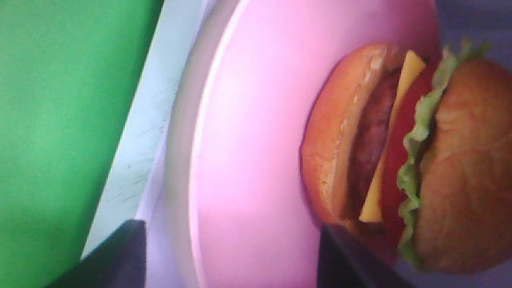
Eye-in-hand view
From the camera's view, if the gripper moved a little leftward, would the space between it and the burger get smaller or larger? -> larger
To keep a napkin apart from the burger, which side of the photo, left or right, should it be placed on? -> left
